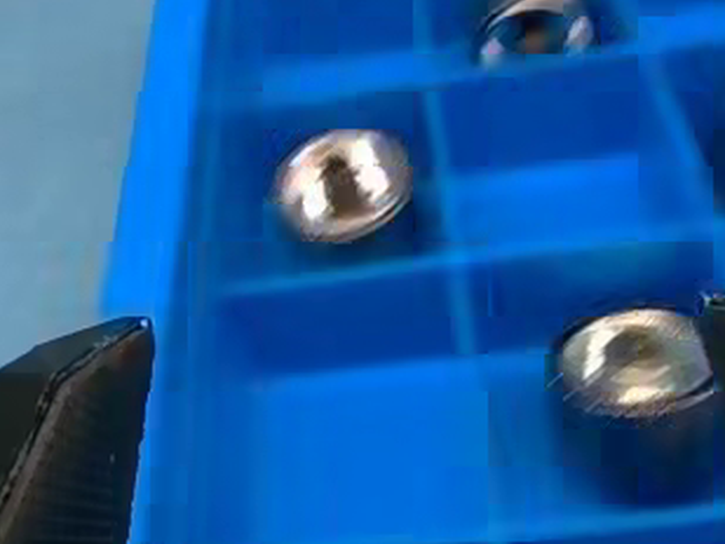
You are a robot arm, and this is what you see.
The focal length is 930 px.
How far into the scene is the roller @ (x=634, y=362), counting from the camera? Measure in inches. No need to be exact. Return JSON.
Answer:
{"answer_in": 7}
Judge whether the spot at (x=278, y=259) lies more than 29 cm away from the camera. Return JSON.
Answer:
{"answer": false}
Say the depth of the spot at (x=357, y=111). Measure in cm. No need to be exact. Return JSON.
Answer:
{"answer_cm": 22}
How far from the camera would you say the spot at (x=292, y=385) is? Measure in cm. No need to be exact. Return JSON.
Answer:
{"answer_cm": 21}
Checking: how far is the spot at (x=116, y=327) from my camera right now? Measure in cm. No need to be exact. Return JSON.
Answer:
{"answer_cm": 10}
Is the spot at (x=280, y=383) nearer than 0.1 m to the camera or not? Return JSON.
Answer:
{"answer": false}
